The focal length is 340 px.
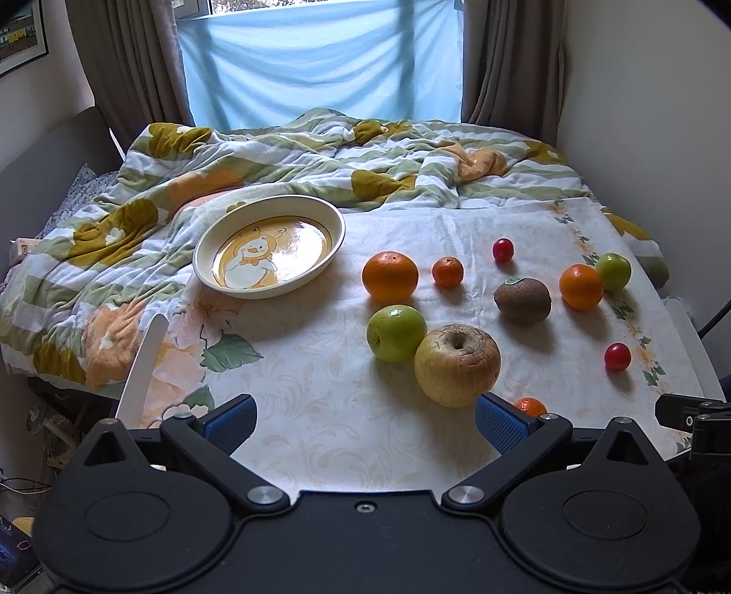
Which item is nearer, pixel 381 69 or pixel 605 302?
pixel 605 302

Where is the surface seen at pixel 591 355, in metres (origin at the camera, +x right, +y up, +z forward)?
(0.243, -0.039, 0.306)

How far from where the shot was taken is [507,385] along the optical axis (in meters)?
0.293

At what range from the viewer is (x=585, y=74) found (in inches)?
32.44

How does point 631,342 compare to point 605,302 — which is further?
point 605,302

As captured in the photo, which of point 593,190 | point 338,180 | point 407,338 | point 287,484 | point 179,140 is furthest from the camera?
point 593,190

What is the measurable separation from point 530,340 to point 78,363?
0.909 metres

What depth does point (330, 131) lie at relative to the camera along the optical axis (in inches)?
42.49

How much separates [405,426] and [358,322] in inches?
4.75

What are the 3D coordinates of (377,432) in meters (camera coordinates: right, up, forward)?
(0.010, -0.094, 0.274)

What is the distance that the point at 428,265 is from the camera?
1.309 ft

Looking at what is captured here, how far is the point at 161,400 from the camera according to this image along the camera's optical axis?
11.55 inches

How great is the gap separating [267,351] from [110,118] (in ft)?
5.319

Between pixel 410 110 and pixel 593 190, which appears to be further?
pixel 410 110

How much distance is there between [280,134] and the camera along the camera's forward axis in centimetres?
104.1

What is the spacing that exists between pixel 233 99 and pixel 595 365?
170.5cm

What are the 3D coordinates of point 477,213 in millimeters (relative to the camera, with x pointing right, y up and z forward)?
(169, 159, 478)

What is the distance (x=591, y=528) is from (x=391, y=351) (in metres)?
0.250

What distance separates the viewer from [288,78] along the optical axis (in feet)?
4.056

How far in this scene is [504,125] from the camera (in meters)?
1.274

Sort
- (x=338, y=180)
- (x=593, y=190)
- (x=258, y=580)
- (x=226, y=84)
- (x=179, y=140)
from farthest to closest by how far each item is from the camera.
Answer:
(x=226, y=84)
(x=593, y=190)
(x=179, y=140)
(x=338, y=180)
(x=258, y=580)

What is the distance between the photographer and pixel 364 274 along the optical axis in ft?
1.134

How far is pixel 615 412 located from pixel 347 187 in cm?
74.9
